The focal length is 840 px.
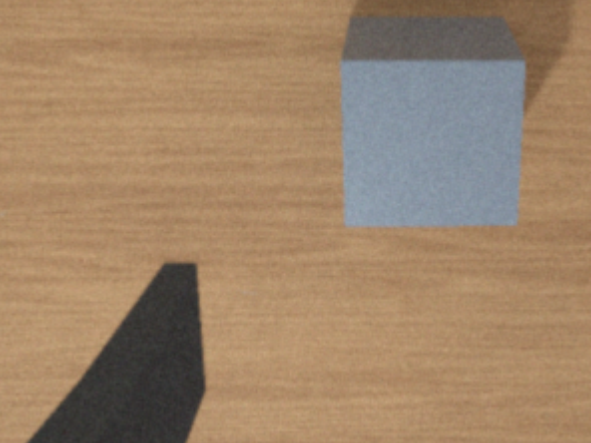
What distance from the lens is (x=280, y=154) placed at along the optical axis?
282mm

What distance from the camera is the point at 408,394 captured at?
321 millimetres

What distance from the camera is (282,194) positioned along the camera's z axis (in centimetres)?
28.8

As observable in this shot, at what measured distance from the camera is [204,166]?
0.287 metres

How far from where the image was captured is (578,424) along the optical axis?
0.320 metres

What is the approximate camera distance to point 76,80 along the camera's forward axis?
0.910 feet

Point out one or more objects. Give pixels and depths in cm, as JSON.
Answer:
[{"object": "cube", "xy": [432, 120], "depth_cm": 22.0}]
